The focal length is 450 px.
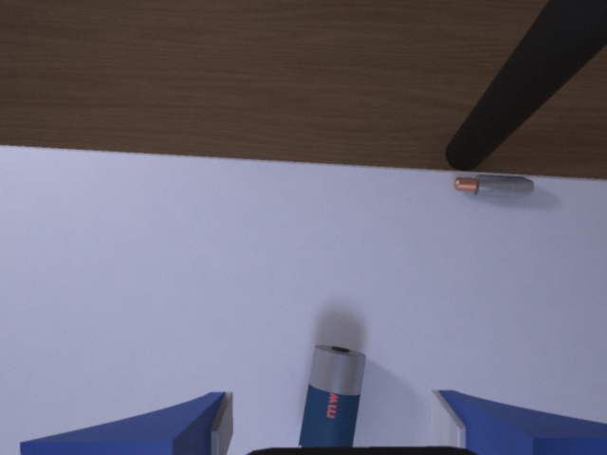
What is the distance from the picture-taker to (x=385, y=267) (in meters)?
0.308

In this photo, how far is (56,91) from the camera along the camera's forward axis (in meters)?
1.243

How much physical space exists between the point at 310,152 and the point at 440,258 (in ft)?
2.880

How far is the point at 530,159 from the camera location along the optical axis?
3.612 feet

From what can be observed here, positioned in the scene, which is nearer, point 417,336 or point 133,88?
point 417,336

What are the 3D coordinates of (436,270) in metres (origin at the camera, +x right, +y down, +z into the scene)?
(0.089, 0.029, 0.305)

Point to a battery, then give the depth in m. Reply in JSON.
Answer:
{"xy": [332, 397], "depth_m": 0.268}

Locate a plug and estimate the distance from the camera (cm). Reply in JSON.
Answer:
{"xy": [496, 186], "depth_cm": 29.5}

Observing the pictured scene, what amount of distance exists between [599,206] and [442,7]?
1.049m

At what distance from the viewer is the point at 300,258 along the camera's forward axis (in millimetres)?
314

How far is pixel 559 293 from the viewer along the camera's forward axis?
0.295 metres

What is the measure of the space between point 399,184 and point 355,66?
94.5 cm

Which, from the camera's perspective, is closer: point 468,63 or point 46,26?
point 468,63

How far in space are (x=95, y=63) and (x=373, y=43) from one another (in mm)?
755

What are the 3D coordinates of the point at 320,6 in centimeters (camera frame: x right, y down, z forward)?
(4.4, -58.9, 120.7)

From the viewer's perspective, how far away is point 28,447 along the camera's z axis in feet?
0.292

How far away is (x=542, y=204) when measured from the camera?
304 mm

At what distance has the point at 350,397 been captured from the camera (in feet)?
0.886

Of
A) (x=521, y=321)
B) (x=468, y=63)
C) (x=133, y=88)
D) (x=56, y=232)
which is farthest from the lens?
(x=133, y=88)
